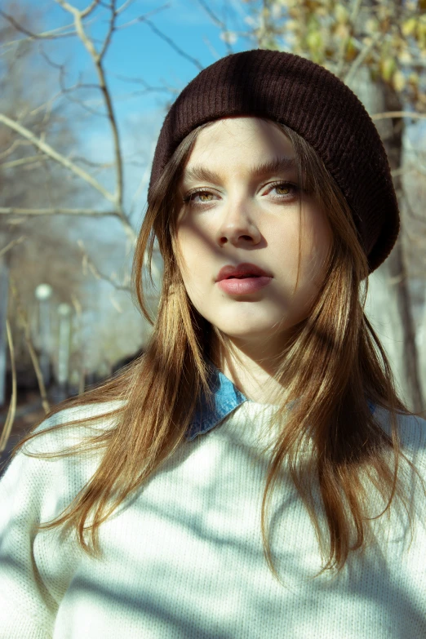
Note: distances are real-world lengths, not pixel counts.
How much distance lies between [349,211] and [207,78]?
19.7 inches

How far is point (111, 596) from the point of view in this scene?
1.37 meters

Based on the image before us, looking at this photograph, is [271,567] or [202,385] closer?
[271,567]

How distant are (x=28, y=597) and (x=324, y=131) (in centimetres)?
127

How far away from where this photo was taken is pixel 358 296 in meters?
1.69

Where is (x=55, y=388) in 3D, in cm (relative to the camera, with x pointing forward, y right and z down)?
(1460, -352, 155)

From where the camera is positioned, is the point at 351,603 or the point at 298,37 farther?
the point at 298,37

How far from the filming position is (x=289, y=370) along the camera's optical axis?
5.36ft

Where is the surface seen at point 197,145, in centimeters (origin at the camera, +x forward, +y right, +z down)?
(160, -4, -43)

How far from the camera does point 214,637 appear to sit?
1329 millimetres

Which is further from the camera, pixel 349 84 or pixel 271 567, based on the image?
pixel 349 84

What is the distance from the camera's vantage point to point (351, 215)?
5.46 ft

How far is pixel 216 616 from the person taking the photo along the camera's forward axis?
1.35m

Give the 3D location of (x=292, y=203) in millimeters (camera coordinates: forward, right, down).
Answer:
(1528, 187, -272)

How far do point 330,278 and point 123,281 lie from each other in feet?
5.03

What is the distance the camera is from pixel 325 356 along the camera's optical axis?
1.62 metres

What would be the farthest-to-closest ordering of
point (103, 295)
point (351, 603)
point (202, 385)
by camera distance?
1. point (103, 295)
2. point (202, 385)
3. point (351, 603)

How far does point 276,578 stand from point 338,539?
0.52 ft

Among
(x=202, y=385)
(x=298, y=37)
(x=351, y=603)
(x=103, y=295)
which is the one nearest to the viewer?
(x=351, y=603)

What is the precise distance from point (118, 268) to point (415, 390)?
6.68 ft

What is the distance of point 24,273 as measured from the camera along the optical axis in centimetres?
2377

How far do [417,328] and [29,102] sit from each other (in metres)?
5.78

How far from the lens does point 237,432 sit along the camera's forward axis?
156cm
